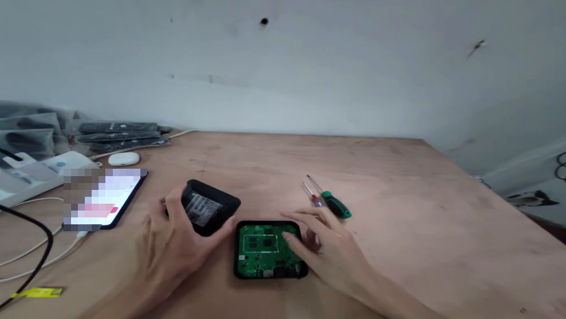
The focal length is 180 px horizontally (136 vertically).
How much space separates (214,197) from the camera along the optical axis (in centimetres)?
27.8

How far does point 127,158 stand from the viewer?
1.179ft

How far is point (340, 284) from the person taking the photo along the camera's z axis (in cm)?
21.1

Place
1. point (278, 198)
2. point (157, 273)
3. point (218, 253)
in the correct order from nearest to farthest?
point (157, 273) → point (218, 253) → point (278, 198)

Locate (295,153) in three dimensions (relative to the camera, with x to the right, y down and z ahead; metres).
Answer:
(0.030, -0.019, 0.511)

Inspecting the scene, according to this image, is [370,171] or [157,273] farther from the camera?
[370,171]

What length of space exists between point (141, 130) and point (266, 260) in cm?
48.2

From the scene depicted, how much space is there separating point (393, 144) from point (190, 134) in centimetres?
64.6

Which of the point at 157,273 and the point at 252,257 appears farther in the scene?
the point at 252,257

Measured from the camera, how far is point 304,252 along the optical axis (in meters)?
0.239

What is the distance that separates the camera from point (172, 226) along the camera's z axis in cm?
20.4

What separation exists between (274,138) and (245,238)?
1.260 feet

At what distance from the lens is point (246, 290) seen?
0.222m

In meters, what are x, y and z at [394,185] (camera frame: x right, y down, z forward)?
(0.271, 0.089, 0.479)

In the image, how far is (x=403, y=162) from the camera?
0.578 metres

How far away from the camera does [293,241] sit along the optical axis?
0.253m

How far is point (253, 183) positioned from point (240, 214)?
10.1 cm

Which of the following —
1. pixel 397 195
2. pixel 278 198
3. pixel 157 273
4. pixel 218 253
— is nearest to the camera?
pixel 157 273

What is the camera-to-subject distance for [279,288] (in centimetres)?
23.1

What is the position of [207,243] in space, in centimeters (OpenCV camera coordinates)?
(-10.6, 15.5, 22.3)

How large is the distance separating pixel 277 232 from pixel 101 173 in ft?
1.471

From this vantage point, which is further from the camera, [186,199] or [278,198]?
[278,198]

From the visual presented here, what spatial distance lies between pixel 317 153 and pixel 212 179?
0.306 metres
